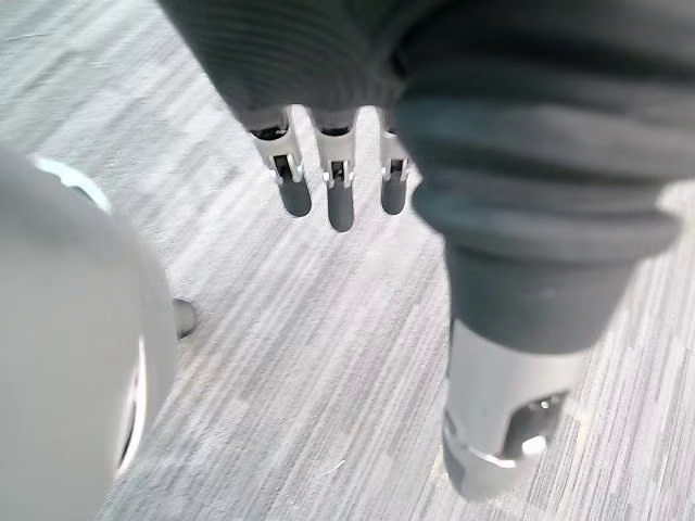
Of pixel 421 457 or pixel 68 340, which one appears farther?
pixel 421 457

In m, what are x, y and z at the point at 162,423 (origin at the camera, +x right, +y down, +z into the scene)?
(-0.271, 0.214, 0.450)

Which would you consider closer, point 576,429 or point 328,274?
point 328,274

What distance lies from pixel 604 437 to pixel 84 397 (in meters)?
1.109

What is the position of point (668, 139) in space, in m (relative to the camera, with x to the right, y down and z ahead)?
(0.062, -0.026, 0.064)

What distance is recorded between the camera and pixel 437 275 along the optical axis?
67.1cm

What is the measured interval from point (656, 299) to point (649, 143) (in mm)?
1331

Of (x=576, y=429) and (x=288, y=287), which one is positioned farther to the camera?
(x=576, y=429)

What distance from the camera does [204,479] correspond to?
1.519 ft

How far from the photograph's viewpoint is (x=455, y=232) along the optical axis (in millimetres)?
60

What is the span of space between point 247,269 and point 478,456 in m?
0.460

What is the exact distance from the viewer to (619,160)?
6.4 centimetres

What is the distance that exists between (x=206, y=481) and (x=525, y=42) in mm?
585

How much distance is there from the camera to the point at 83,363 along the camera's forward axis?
0.616 ft

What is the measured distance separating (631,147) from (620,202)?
0.012 m

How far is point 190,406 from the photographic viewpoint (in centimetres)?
46.6

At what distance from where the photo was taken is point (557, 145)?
2.47 inches

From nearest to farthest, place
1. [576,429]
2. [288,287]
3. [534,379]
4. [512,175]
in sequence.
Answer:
[512,175] → [534,379] → [288,287] → [576,429]

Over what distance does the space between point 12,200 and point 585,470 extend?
1122 millimetres

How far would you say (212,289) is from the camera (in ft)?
1.626

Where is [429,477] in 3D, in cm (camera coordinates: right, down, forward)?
(13.3, 38.9, 61.1)

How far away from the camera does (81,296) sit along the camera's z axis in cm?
18.9

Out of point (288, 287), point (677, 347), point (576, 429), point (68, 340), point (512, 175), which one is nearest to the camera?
point (512, 175)
